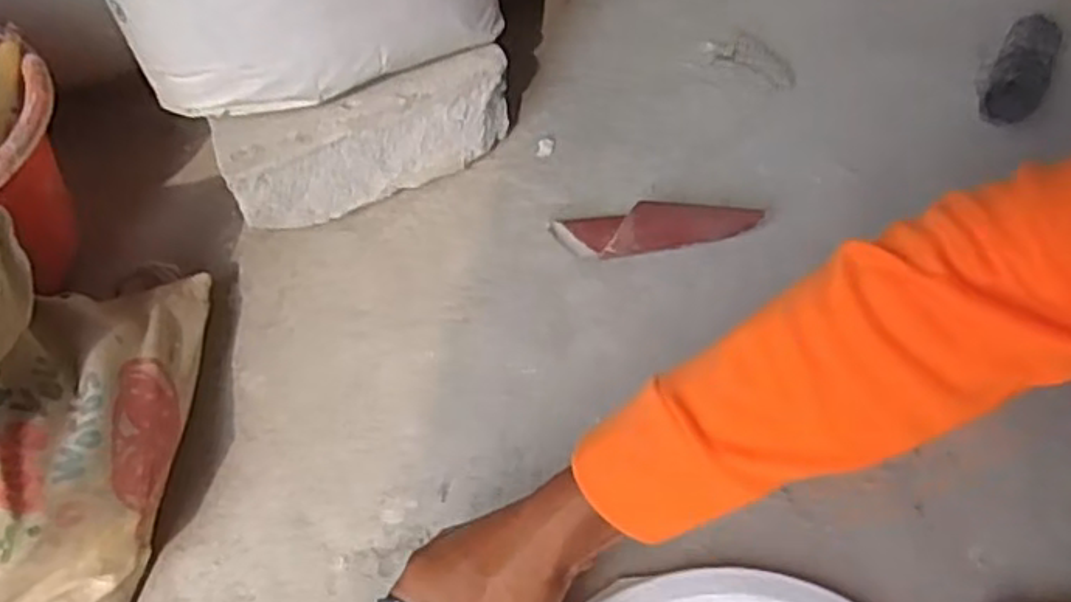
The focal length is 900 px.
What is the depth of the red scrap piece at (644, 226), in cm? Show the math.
Edges: (561, 241), (763, 211)
Physical span ≈ 16.8 cm
Apparent span = √((763 - 561)² + (241 - 211)²) = 204 px
Depth = focal length · physical span / apparent span = 900 · 16.8 / 204 = 74.1 cm
